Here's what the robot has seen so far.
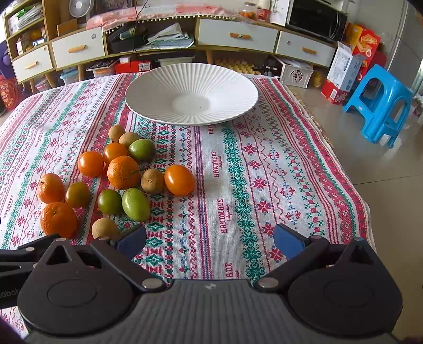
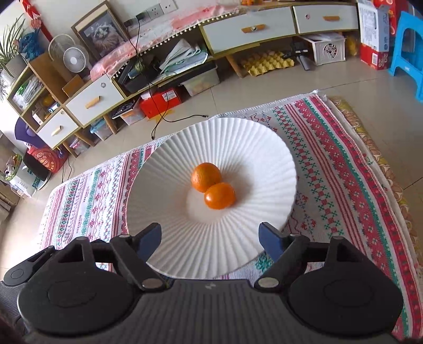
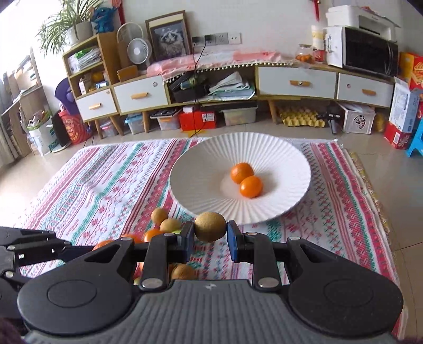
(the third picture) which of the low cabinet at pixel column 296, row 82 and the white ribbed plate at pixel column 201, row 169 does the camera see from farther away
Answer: Of the low cabinet at pixel column 296, row 82 and the white ribbed plate at pixel column 201, row 169, the one farther from the camera is the low cabinet.
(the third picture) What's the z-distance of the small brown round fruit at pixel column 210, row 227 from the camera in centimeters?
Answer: The small brown round fruit at pixel column 210, row 227 appears at a camera distance of 13.4cm.
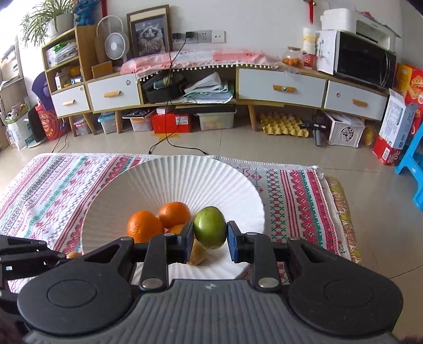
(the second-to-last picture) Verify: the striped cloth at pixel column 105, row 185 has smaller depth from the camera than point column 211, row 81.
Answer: yep
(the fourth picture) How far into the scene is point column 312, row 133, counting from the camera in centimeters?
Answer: Point column 312, row 133 has a depth from the camera of 110.0cm.
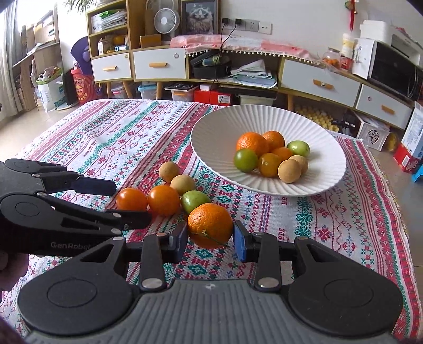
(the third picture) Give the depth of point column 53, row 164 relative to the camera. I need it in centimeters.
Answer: Point column 53, row 164 appears at a camera distance of 130.6cm.
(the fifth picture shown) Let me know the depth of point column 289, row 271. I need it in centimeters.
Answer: Point column 289, row 271 has a depth from the camera of 15.0cm.
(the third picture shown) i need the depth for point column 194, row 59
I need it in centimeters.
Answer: Looking through the camera, point column 194, row 59 is about 99.3cm away.
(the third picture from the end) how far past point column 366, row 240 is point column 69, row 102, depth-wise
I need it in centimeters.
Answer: Along the depth axis, point column 69, row 102 lies beyond point column 366, row 240 by 103.4cm.
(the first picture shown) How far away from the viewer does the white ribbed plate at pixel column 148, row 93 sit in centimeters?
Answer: Relative to the camera, the white ribbed plate at pixel column 148, row 93 sits at a depth of 29.8cm.
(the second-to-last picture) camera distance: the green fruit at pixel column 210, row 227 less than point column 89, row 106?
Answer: yep
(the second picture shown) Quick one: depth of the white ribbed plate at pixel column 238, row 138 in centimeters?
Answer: The white ribbed plate at pixel column 238, row 138 sits 25.5cm from the camera.
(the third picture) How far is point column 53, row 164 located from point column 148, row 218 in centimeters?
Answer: The direct distance between point column 53, row 164 and point column 148, row 218 works out to 162.8cm.
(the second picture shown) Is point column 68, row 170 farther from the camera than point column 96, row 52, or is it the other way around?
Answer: Between point column 68, row 170 and point column 96, row 52, the more distant from the lens is point column 68, row 170.
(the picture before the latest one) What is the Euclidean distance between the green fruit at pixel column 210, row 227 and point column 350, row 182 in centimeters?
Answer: From the green fruit at pixel column 210, row 227 to point column 350, row 182 it is 92.6cm.
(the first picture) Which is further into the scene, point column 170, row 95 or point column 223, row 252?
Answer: Given point column 170, row 95 and point column 223, row 252, the farther one from the lens is point column 170, row 95.
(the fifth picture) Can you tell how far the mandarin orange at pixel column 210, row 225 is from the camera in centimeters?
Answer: Judging by eye, the mandarin orange at pixel column 210, row 225 is 13.2cm from the camera.
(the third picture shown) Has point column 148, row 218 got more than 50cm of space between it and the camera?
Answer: nope
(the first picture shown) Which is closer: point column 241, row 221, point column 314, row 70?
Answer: When point column 241, row 221 and point column 314, row 70 are compared by distance to the camera, the closer is point column 241, row 221.
